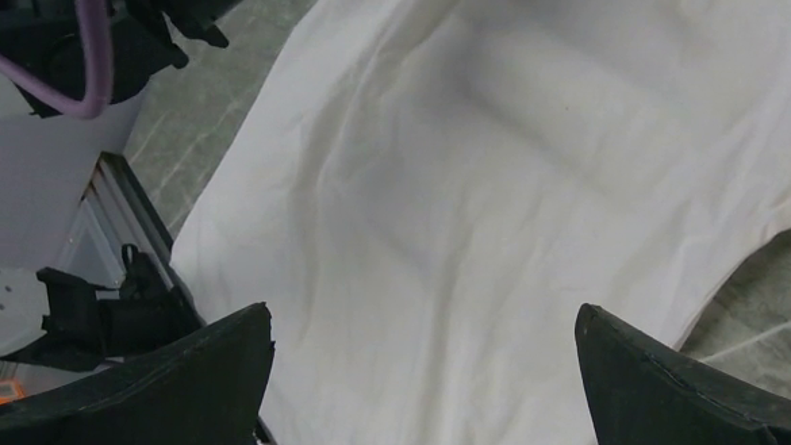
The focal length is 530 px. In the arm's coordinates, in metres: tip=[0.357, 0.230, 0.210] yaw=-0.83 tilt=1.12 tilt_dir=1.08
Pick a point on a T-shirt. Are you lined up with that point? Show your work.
T-shirt: at (513, 173)
Where the gripper would land if lowered straight down: (628, 321)
Error right in the image ≈ -0.071 m
Error up in the image ≈ 0.099 m
Image right, in the arm's axes = (cos(yaw), sin(yaw)) = (cos(-0.83), sin(-0.83)) = (0.675, -0.738)
Image up, in the arm's axes = (-sin(yaw), cos(yaw)) = (0.738, 0.675)
Move = error right × image right + error up × image up = -0.071 × (0.675, -0.738) + 0.099 × (0.738, 0.675) = (0.025, 0.119) m
Target = tip + move = (0.357, 0.230) + (0.025, 0.119) = (0.382, 0.349) m
Length of the move = √(0.025² + 0.119²) = 0.122 m
Lined up (within 0.02 m)? 0.122 ≥ 0.02, so no
